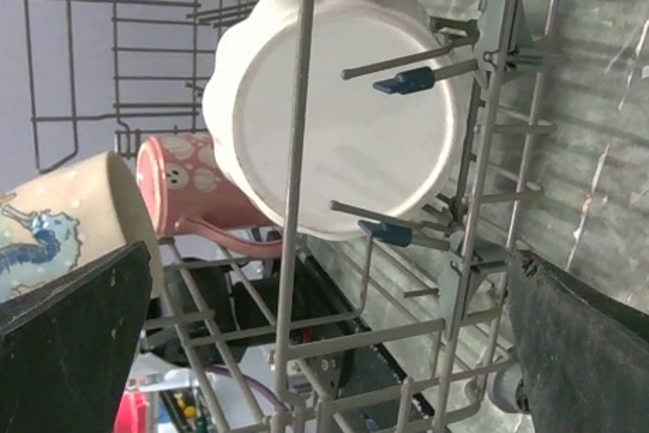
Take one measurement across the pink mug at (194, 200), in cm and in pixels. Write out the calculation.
True span ≈ 11.1 cm
Opposite edges: (150, 139), (230, 250)
Span in pixels = sqrt((230 - 150)^2 + (250 - 139)^2) = 137 px
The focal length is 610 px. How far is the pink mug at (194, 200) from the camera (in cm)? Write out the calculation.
Distance from the camera = focal length * true span / span in pixels = 610 * 11.1 / 137 = 49.4 cm
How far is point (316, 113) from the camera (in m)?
0.29
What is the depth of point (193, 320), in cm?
49.8
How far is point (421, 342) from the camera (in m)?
0.43
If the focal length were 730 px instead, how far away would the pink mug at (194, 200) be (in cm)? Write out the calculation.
Distance from the camera = focal length * true span / span in pixels = 730 * 11.1 / 137 = 59.1 cm
